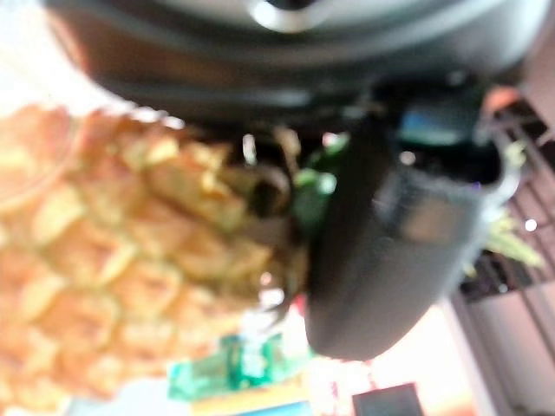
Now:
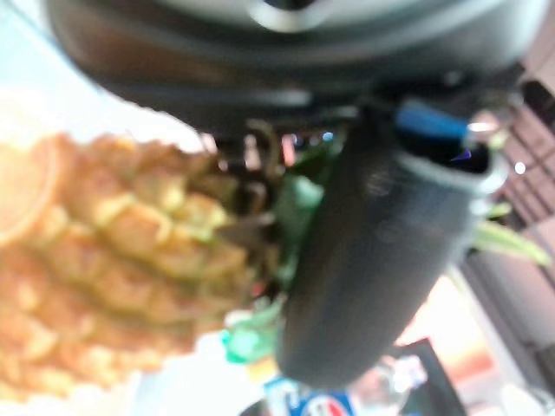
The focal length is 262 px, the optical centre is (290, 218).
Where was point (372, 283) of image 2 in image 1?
on the gripper
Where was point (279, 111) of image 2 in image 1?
on the gripper
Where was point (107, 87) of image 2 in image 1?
on the gripper
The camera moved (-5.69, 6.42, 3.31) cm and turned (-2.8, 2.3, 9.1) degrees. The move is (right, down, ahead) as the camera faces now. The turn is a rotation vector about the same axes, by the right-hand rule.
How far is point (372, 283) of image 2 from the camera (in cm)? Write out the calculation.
Match in image 1: it moves with the camera, so can't triangulate
Estimated depth ~ 5.7 cm
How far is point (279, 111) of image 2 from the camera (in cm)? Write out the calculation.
Match in image 1: it moves with the camera, so can't triangulate
Estimated depth ~ 5.5 cm
